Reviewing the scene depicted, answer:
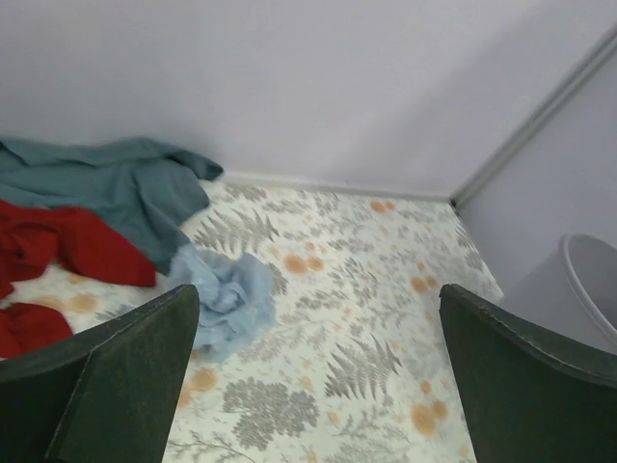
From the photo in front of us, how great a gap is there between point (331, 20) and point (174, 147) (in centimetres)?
31.3

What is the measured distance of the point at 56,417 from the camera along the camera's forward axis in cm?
7.2

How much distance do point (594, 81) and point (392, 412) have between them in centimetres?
77.3

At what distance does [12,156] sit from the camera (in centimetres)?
57.5

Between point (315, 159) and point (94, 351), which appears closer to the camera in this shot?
point (94, 351)

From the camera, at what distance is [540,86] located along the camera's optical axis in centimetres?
84.9

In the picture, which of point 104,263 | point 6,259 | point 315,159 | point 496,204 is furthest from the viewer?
point 496,204

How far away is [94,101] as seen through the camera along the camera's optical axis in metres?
0.591

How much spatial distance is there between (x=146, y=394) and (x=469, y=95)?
851mm

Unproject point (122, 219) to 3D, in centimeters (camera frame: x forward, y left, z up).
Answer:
(59.5, 26.1, 1.7)

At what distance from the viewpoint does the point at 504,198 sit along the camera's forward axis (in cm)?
99.2

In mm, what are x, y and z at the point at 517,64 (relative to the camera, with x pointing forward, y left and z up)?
(778, -402, 322)

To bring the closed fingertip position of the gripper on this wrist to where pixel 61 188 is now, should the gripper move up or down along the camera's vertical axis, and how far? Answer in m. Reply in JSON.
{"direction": "up", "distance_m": 0.079}

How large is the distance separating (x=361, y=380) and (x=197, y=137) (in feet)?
1.533

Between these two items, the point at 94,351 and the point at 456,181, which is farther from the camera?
the point at 456,181

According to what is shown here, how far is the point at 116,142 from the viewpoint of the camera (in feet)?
2.130

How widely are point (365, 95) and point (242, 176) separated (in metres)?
0.268

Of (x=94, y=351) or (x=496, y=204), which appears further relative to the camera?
(x=496, y=204)

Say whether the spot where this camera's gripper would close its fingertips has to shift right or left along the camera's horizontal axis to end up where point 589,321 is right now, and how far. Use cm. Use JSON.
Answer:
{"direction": "right", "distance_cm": 35.1}

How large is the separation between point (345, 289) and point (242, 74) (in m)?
0.384

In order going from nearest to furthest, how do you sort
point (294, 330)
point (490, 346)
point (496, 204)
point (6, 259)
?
point (490, 346), point (6, 259), point (294, 330), point (496, 204)

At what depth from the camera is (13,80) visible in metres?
0.538

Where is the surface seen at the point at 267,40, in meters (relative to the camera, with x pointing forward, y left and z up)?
(0.594, 0.058, 0.273)

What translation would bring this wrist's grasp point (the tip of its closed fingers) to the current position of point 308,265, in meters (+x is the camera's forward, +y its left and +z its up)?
(0.569, 0.003, -0.039)

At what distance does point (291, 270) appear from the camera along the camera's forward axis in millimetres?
694

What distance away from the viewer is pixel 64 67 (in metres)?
0.542

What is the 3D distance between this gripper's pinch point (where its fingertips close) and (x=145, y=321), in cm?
6.3
